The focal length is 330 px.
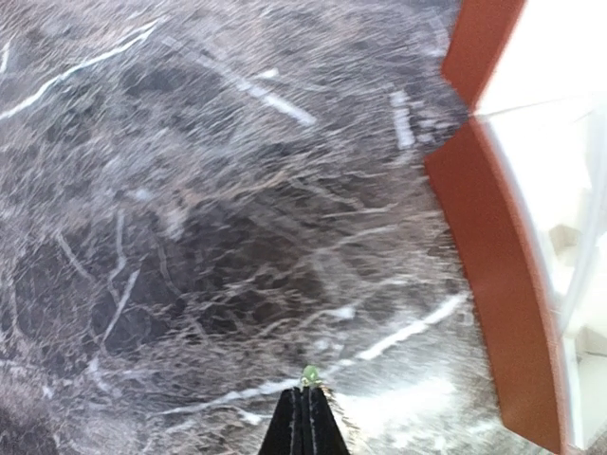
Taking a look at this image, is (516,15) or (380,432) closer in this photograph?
(516,15)

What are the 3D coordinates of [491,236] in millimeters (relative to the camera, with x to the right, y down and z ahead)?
(88, 4, 128)

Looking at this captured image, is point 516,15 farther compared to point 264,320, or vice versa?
point 264,320

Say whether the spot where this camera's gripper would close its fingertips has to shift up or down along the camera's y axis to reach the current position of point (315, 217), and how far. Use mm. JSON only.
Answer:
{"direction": "up", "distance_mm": 60}

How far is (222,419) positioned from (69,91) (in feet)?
0.73

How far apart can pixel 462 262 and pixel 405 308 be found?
0.04m

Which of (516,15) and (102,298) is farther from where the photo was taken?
(102,298)

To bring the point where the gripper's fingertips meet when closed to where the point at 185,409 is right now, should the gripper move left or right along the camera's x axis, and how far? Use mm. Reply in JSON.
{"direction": "left", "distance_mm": 58}

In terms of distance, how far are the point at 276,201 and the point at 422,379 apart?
0.12 metres

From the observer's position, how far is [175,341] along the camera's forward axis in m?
0.15

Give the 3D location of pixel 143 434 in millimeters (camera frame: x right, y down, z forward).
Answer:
(-81, 111, 137)

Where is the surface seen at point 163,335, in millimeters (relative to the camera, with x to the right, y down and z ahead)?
(-66, 53, 148)

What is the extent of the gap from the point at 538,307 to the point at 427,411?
0.08 metres

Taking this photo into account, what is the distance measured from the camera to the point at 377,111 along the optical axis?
0.18 meters

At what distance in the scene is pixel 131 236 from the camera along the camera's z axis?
156mm

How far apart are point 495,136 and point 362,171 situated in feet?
0.24

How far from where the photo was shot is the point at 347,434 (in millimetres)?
144

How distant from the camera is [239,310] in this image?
153 mm

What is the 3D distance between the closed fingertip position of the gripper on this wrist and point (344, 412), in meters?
0.07

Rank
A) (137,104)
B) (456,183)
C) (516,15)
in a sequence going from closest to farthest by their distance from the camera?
(516,15) < (456,183) < (137,104)

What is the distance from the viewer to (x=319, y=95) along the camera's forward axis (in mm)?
175

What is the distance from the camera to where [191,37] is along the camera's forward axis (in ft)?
0.59

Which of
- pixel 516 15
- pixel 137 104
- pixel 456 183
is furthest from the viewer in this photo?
pixel 137 104

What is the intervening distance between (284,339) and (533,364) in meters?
0.12

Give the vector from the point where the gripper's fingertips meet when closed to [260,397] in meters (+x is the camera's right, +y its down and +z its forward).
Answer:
(-0.020, 0.030, 0.053)

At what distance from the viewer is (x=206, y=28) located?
0.18 metres

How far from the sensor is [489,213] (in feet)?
0.41
